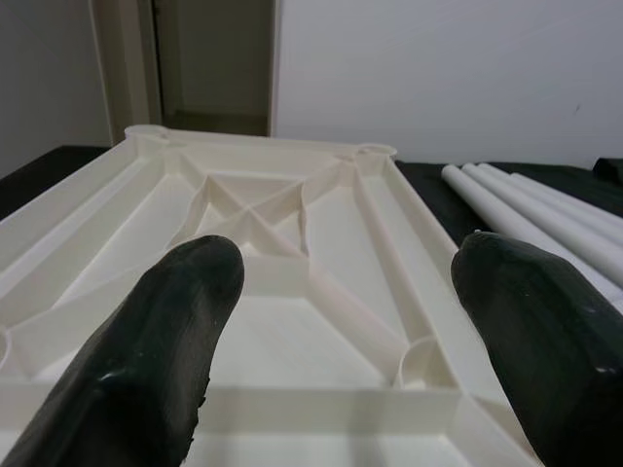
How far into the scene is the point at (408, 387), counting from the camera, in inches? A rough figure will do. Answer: Around 8 in.
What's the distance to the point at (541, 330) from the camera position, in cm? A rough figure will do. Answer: The depth is 7 cm.
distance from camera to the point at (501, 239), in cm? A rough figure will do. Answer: It's roughly 9 cm from the lens.
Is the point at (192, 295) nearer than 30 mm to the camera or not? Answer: No
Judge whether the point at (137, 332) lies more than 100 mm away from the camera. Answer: No
